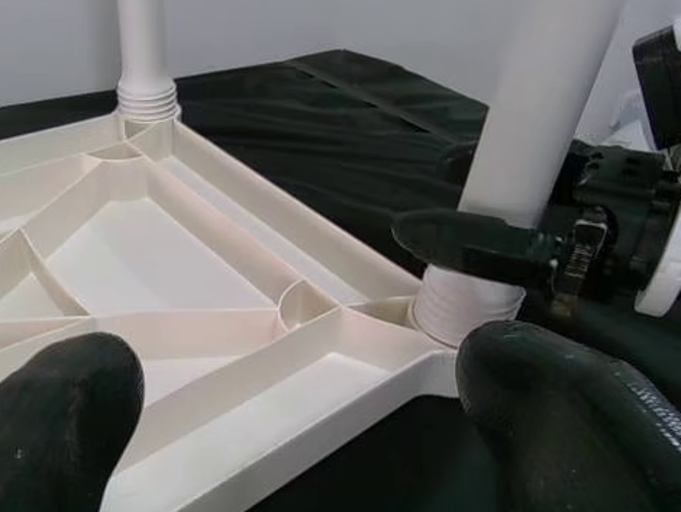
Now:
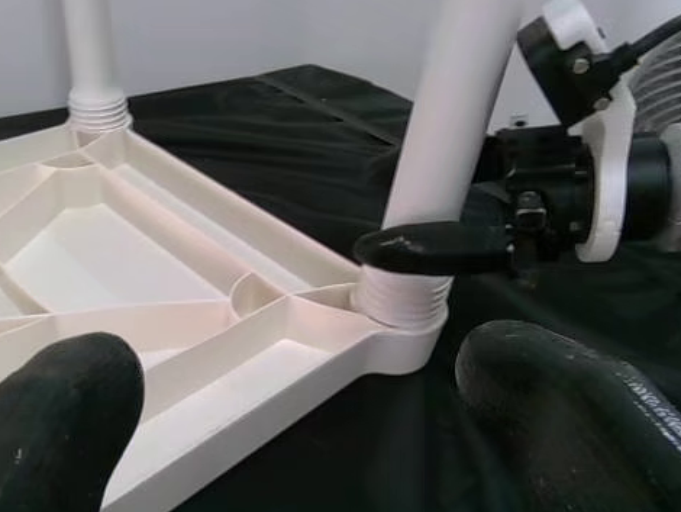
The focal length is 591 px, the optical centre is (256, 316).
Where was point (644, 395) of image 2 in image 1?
on the gripper
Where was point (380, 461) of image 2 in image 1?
[431, 480]
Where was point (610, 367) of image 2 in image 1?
on the gripper
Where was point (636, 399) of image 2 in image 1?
on the gripper
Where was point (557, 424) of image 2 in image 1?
on the gripper
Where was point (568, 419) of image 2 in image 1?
on the gripper
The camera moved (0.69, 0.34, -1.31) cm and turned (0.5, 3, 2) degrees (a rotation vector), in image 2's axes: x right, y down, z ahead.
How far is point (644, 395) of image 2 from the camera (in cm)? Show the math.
Match in image 1: it moves with the camera, so can't triangulate
Depth ≈ 6.9 cm
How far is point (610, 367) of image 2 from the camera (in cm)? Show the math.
Match in image 1: it moves with the camera, so can't triangulate
Depth ≈ 7.5 cm
